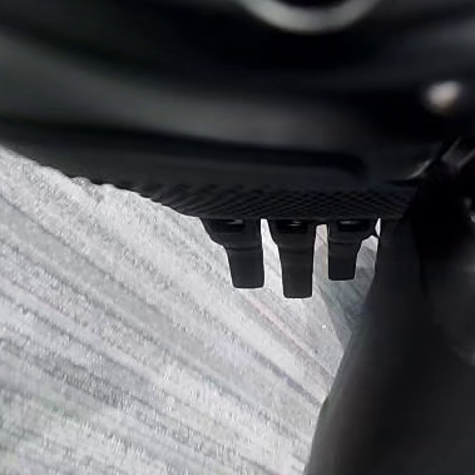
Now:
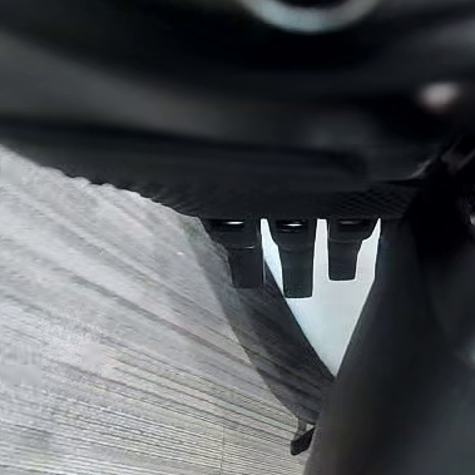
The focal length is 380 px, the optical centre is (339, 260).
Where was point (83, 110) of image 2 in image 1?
on the gripper
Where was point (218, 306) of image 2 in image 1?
hidden
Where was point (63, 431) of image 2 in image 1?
out of view
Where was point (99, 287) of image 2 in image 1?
[272, 365]
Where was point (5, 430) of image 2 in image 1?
out of view
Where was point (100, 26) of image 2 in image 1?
on the gripper
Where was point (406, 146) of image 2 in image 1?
on the gripper
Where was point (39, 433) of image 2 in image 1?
out of view
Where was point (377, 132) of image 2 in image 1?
on the gripper
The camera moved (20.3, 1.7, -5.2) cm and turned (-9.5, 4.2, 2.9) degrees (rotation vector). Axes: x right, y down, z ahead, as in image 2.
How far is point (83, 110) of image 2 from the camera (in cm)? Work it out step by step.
Match in image 1: it moves with the camera, so can't triangulate
Depth by eye ≈ 5.0 cm
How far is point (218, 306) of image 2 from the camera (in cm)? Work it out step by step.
Match in image 1: hidden, so can't triangulate
Depth by eye ≈ 65.1 cm
